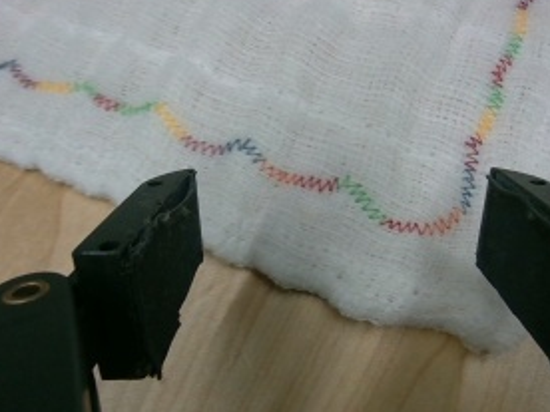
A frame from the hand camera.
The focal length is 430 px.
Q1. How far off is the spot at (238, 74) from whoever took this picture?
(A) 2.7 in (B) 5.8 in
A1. B

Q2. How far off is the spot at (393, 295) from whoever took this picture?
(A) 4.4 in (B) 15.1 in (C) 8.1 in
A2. A

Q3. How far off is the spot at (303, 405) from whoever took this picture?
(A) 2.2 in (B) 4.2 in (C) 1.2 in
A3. B

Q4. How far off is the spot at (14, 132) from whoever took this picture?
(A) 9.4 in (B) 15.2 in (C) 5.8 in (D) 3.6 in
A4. C

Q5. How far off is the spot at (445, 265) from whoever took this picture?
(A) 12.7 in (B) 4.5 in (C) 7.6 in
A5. B

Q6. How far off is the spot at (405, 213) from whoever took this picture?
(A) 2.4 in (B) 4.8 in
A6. B

